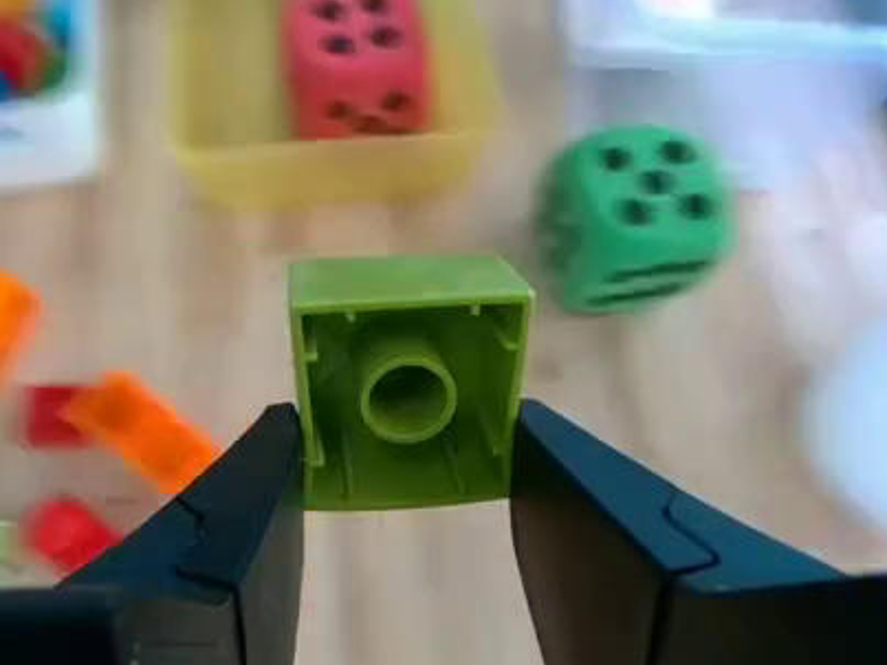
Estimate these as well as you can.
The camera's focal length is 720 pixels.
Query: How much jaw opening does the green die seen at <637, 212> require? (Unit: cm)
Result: 9.8cm
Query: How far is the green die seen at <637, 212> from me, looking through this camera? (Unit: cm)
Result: 36.3cm
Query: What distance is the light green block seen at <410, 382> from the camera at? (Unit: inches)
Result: 4.3in
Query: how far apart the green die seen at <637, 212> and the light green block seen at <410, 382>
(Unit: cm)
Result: 29.5cm
